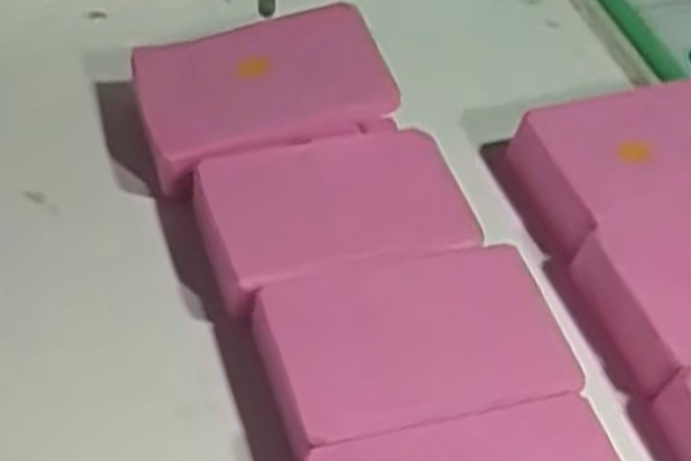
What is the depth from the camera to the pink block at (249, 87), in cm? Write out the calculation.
Opposite edges: (142, 125), (378, 47)
Physical span parallel to the image plane: about 7.0 cm
Apparent span = sqrt((378 - 142)^2 + (125 - 47)^2) = 249 px
Focal length: about 970 px
Distance from the camera = focal length * physical span / apparent span = 970 * 7.0 / 249 = 27.3 cm
